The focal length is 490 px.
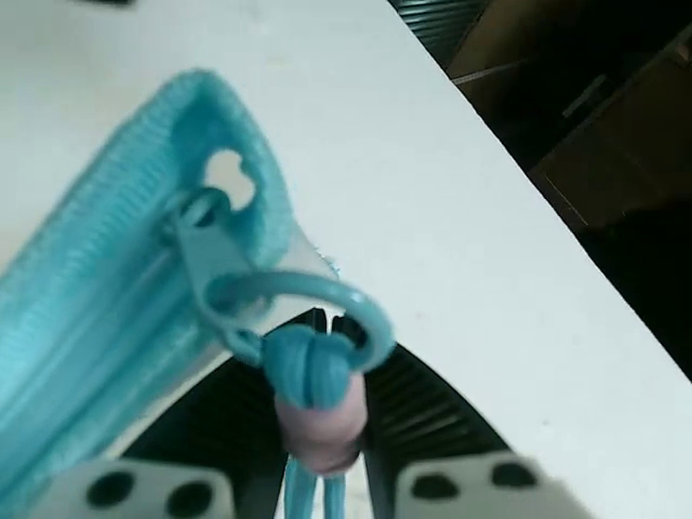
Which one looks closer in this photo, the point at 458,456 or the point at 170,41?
the point at 458,456

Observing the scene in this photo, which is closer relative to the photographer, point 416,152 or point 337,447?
point 337,447

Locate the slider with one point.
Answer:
(216, 256)

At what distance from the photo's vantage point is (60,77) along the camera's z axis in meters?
0.321

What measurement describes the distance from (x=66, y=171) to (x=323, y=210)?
0.530ft

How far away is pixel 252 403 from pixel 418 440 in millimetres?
36

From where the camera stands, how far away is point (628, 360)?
1.271 ft

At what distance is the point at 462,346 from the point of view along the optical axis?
339 millimetres

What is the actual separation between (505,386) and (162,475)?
29.4 centimetres

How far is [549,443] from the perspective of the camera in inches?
12.96

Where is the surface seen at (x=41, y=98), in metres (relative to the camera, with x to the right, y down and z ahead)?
(-0.201, -0.102, 0.310)

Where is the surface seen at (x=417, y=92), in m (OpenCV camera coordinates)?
(0.054, -0.151, 0.441)

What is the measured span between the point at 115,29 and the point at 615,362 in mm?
451

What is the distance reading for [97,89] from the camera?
0.327 meters

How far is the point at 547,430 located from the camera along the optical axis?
0.333 metres

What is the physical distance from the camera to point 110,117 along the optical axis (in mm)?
322

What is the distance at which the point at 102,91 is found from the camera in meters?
0.327
